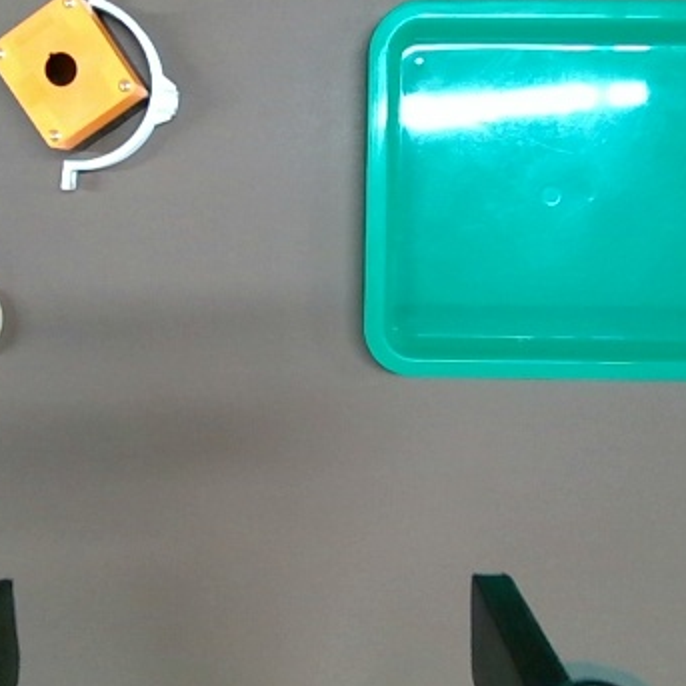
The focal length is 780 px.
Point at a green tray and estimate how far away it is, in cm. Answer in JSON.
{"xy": [607, 177], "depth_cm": 56.1}
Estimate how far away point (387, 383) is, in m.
0.592
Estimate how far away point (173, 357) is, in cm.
59.5
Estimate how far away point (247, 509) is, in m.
0.613
